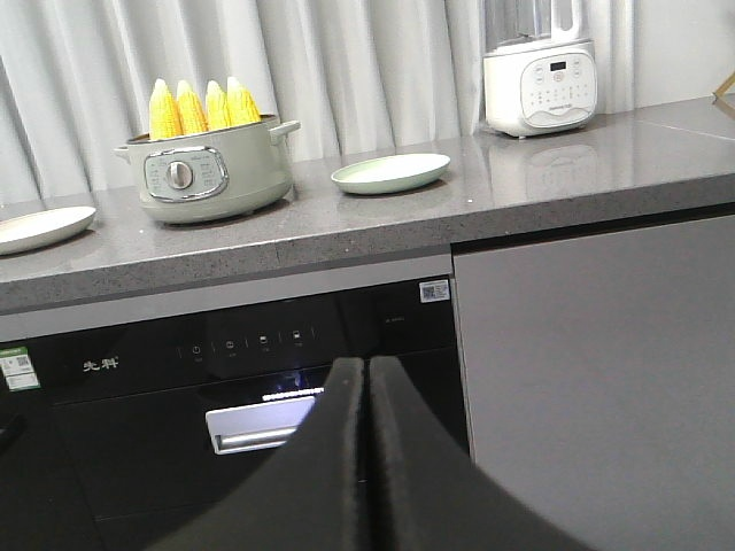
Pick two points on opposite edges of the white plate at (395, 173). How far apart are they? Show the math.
True size ≈ 17.7 cm
Opposite edges: (335, 183), (446, 165)
Size in the image = sqrt((446 - 335)^2 + (183 - 165)^2) = 112 px
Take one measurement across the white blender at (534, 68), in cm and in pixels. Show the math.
True size ≈ 21.7 cm
Opposite edges: (484, 68), (595, 68)
Size in the image = 595 - 484 = 111 px
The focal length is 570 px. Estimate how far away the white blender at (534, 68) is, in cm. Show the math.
Distance = focal length * true size / size in the image = 570 * 21.7 / 111 = 111.4 cm
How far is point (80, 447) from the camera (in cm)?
85.5
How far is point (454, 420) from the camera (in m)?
0.858
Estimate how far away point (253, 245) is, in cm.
74.4
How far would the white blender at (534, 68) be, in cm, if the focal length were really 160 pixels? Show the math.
Distance = focal length * true size / size in the image = 160 * 21.7 / 111 = 31.3 cm
